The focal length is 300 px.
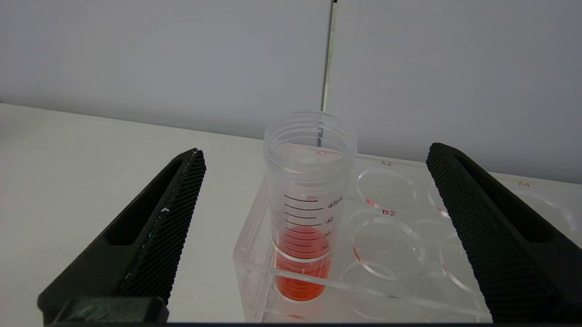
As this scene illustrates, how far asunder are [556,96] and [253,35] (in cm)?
24.9

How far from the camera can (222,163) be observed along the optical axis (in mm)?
271

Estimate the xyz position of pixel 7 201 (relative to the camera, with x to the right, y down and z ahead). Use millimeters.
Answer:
(-225, 27, 232)

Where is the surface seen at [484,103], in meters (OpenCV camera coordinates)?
(0.160, -0.054, 0.247)

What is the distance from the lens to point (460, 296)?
16.7cm

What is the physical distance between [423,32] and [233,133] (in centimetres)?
19.9

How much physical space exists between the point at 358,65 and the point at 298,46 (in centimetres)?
5.3

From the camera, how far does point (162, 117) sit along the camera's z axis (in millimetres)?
323

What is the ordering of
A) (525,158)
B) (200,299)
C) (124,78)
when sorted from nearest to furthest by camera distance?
(200,299), (525,158), (124,78)

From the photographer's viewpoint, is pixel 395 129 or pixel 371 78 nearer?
pixel 371 78

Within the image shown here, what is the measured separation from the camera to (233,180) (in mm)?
255

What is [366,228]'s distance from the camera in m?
0.199

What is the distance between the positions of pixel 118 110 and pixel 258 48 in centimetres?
18.7

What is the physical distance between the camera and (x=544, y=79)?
227 mm

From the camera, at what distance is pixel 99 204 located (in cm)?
23.2

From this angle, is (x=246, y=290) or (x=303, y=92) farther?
(x=303, y=92)

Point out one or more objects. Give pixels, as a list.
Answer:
- red-pigment tube (307, 218)

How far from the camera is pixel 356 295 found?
16.6 cm
